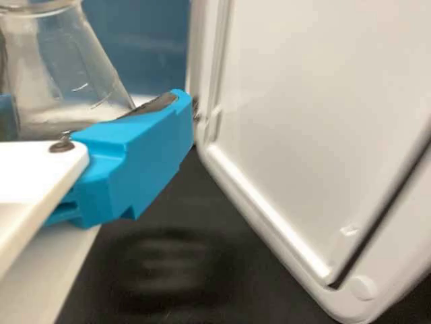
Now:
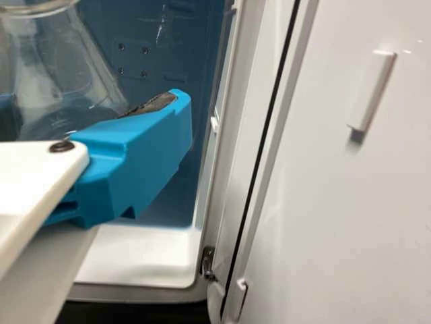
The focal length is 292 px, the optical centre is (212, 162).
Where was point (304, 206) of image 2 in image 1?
[250, 31]
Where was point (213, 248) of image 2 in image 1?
[199, 97]
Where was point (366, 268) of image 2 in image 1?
[279, 56]
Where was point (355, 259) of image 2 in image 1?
[274, 53]
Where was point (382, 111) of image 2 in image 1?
out of view
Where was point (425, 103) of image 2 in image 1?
out of view
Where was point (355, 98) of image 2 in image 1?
out of view
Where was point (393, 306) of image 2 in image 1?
[290, 71]
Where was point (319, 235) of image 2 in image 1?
[258, 47]
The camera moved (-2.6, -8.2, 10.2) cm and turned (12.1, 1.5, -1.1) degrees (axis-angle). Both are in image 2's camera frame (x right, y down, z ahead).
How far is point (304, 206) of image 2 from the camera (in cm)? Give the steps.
Same point in image 1: (250, 31)
Lens distortion: small
Corrected for the turn = (250, 31) rotated by (-12.1, -1.5, 1.1) degrees = (242, 100)
Shift in y = 100 - 206 = -106 px
Pixels from centre = 100 - 162 = -62 px
Depth = (focal length · move down - pixels from centre · move ahead) / shift = (292 · (-8.2) - (-62) · 10.2) / (-106) = (-2394.4 - (-632.4)) / (-106) = -1762 / (-106) = 16.6 cm
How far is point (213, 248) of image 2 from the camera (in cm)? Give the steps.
Same point in image 1: (199, 97)
Lens distortion: small
Corrected for the turn = (199, 97) rotated by (-12.1, -1.5, 1.1) degrees = (192, 159)
Shift in y = 159 - 248 = -89 px
Pixels from centre = 159 - 162 = -3 px
Depth = (focal length · move down - pixels from centre · move ahead) / shift = (292 · (-8.2) - (-3) · 10.2) / (-89) = (-2394.4 - (-30.6)) / (-89) = -2363.8 / (-89) = 26.6 cm
